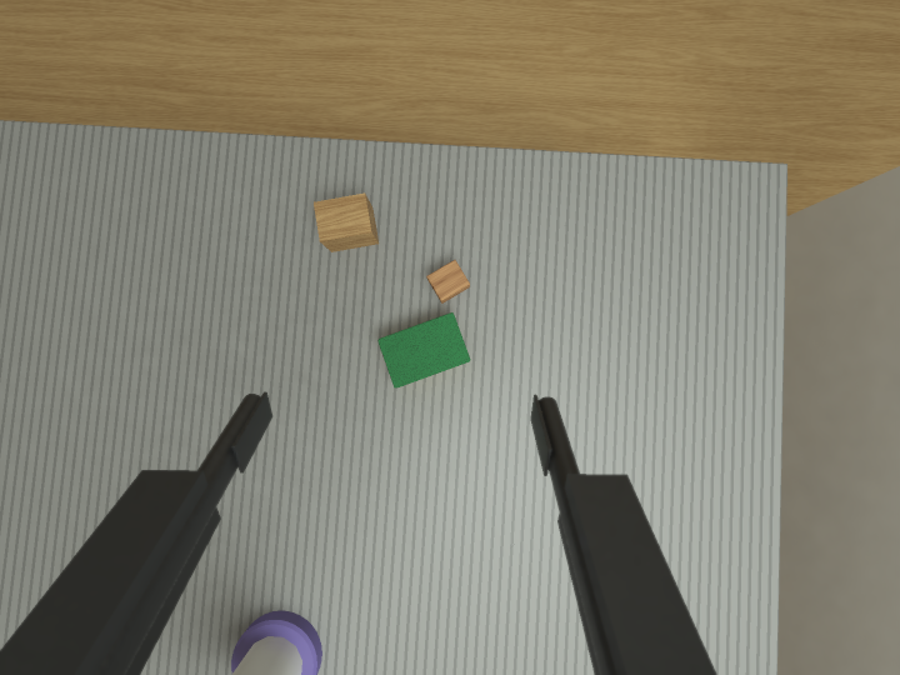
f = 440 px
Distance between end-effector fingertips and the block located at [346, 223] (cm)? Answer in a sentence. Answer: From the end effector fingertips to the block located at [346, 223] it is 32.9 cm.
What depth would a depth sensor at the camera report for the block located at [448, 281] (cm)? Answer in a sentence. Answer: The distance from the camera to the block located at [448, 281] is 47.1 cm.
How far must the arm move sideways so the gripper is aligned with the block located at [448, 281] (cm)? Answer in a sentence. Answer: Lining my fingers up with the block located at [448, 281] takes a sideways move of 1.7 cm to the right.
